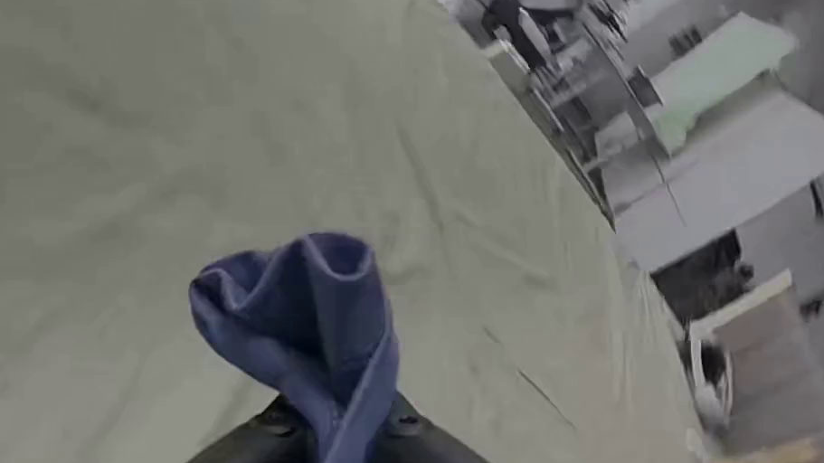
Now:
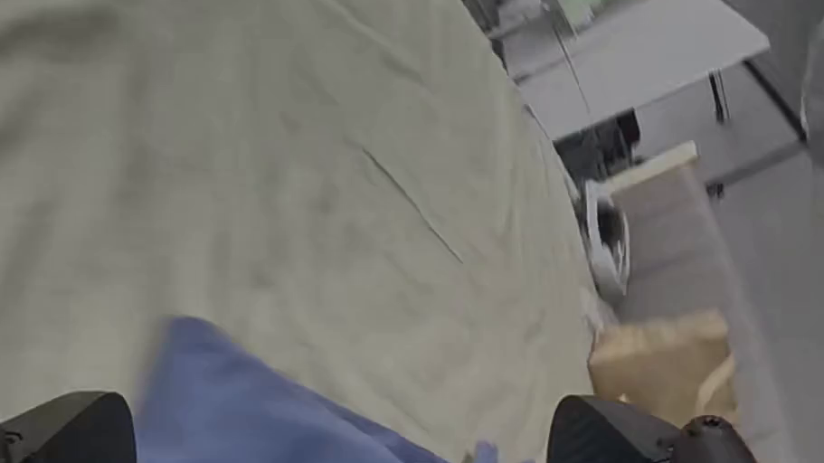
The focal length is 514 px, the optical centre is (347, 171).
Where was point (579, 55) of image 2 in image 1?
[676, 179]
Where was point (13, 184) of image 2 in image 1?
hidden
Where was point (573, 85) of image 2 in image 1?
[673, 210]
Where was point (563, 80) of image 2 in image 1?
[662, 206]
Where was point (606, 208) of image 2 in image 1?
[708, 346]
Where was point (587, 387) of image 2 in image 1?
out of view
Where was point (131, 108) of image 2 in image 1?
hidden
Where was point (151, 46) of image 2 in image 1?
hidden
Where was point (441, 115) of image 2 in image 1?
[552, 309]
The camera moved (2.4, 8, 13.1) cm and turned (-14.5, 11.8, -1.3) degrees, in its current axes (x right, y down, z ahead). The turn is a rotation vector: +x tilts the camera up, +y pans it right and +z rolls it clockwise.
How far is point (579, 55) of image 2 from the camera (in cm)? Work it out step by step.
In image 1: (676, 179)
Lens distortion: too large to triangulate
Depth ≈ 353.9 cm
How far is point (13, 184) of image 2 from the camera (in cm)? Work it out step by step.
In image 1: hidden, so can't triangulate
Depth ≈ 14.8 cm
